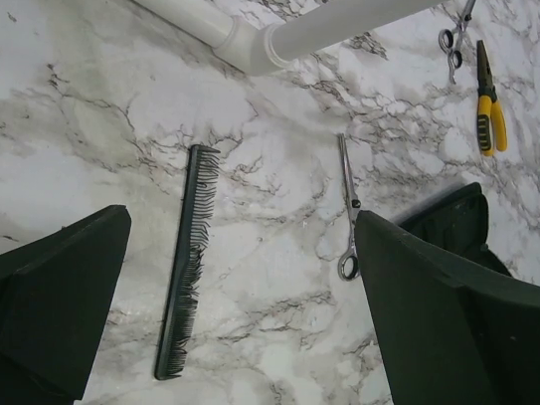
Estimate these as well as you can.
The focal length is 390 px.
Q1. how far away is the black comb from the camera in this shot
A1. ~29.8 cm.

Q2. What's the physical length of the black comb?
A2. ~17.1 cm.

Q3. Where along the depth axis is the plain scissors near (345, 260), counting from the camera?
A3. ~38.5 cm.

